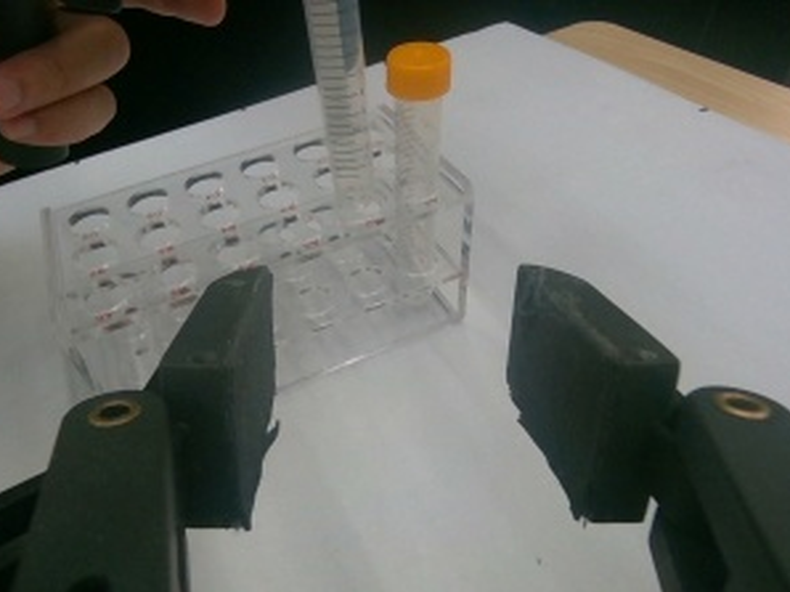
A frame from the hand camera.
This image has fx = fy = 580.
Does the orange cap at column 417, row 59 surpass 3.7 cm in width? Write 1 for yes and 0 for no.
0
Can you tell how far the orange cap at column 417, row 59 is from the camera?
The orange cap at column 417, row 59 is at a depth of 18.1 cm.
